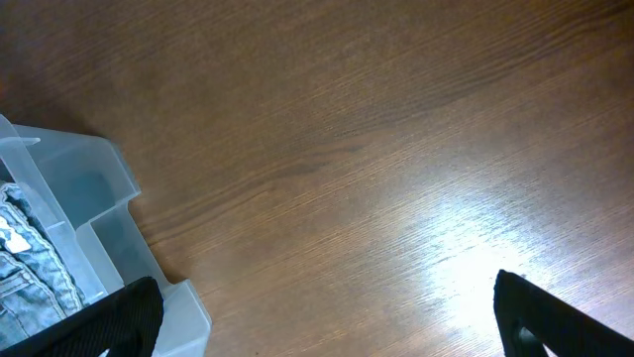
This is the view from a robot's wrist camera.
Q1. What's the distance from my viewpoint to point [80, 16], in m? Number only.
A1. 0.303

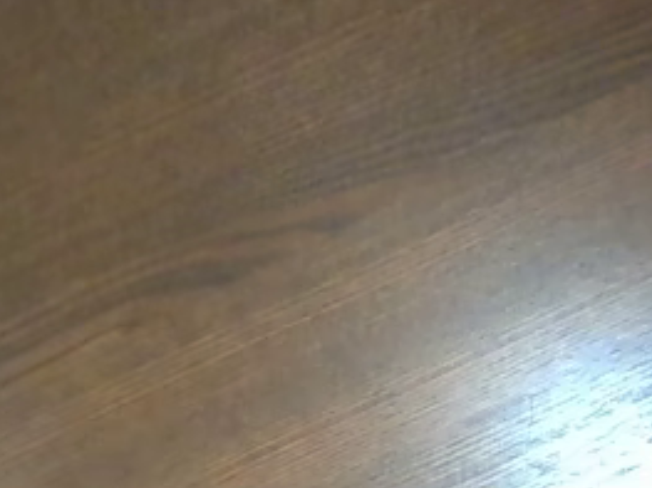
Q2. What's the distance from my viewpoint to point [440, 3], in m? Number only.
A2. 0.334

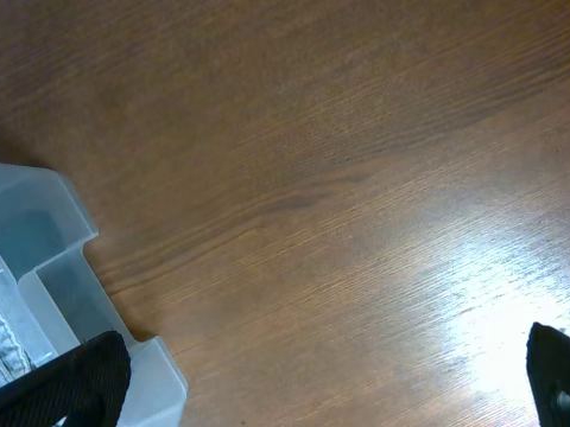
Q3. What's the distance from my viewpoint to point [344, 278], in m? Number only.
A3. 0.339

